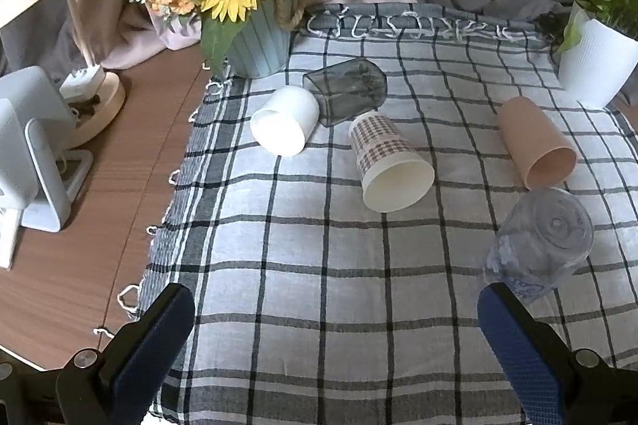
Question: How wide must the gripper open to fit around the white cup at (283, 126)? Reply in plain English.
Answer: It's about 86 millimeters across.

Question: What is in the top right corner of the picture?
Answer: A green plant in a white pot

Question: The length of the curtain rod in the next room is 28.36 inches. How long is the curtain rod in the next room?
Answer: The curtain rod in the next room is 28.36 inches long.

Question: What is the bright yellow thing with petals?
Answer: A yellow flower

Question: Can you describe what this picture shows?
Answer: Several cups lie on a checked cloth with plants behind them, and two black gripper fingers reach in from the bottom of the view.

